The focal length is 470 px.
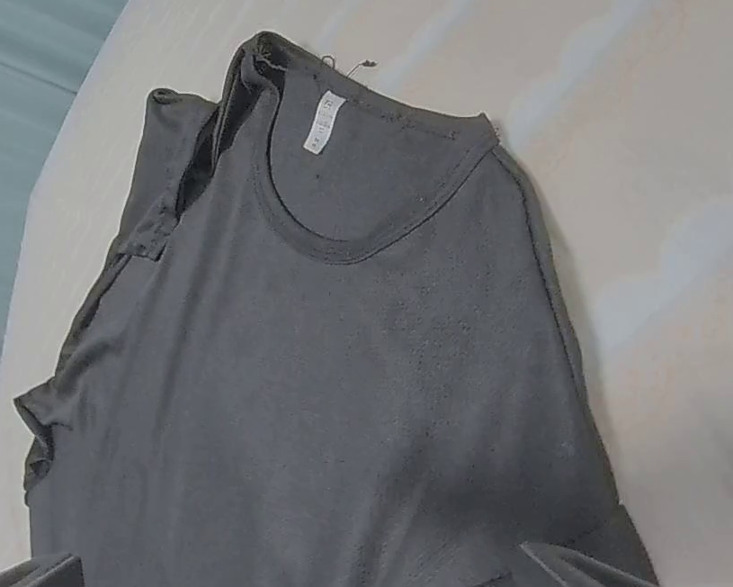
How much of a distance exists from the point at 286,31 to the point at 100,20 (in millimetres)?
1412

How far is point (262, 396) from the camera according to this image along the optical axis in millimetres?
209

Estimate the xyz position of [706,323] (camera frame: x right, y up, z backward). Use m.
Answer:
(0.086, -0.006, -0.106)

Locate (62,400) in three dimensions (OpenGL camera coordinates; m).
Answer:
(-0.319, -0.111, -0.419)

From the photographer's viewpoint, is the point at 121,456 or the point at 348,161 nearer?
the point at 348,161

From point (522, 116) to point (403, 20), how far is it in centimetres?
9.9

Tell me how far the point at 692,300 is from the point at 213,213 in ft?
0.838

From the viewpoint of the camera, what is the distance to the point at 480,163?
0.528 ft

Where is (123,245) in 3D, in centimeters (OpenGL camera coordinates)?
(-20.5, 4.3, -36.2)

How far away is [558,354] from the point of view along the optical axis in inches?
5.07

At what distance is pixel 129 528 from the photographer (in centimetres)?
26.1

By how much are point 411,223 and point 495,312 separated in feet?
0.168

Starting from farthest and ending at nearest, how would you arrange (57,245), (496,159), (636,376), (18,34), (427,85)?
(18,34) > (57,245) > (427,85) > (496,159) > (636,376)

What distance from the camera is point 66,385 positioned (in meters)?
0.415

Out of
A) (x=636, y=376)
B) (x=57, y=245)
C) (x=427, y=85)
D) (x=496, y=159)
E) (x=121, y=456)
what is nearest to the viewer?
(x=636, y=376)

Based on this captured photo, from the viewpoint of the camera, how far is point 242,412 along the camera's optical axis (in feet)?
0.710

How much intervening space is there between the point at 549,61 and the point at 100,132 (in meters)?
0.728

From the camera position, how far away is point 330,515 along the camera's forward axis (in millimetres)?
162

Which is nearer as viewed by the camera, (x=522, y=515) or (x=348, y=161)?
(x=522, y=515)

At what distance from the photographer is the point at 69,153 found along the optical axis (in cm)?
87.7

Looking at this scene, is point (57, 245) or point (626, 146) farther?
point (57, 245)

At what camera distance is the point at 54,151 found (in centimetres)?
116.0

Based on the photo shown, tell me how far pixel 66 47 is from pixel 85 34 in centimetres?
8.1
